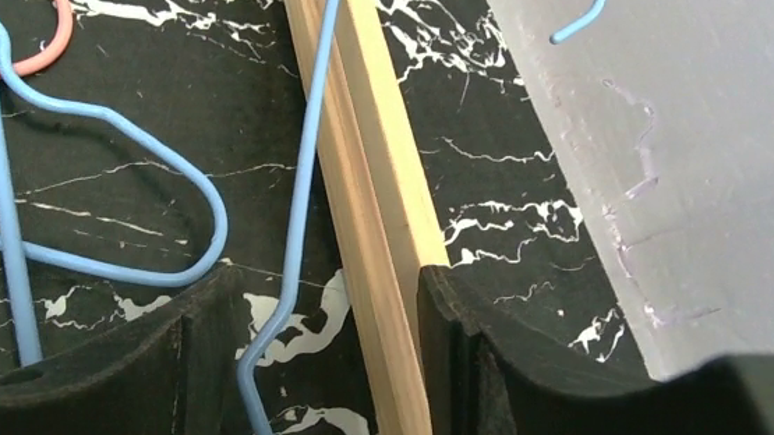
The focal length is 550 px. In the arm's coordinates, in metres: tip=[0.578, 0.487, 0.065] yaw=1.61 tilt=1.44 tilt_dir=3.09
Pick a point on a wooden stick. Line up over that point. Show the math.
Wooden stick: pixel (388, 236)
Going straight down, the gripper lands at: (288, 301)
Offset right in the image ≈ 0.022 m
Offset up in the image ≈ 0.018 m
Image right, in the arm's axes = (cos(yaw), sin(yaw)) = (cos(1.61), sin(1.61)) = (-0.039, 0.999)
Image up, in the arm's axes = (-sin(yaw), cos(yaw)) = (-0.999, -0.039)
Move = offset right * image right + offset up * image up = 0.022 * (-0.039, 0.999) + 0.018 * (-0.999, -0.039) = (-0.019, 0.021) m
New position = tip + move = (0.578, 0.487) + (-0.019, 0.021) = (0.559, 0.508) m
Distance to move = sqrt((-0.019)^2 + 0.021^2) = 0.028 m
Lined up before the move (within 0.02 m)? 0.028 >= 0.02, so no
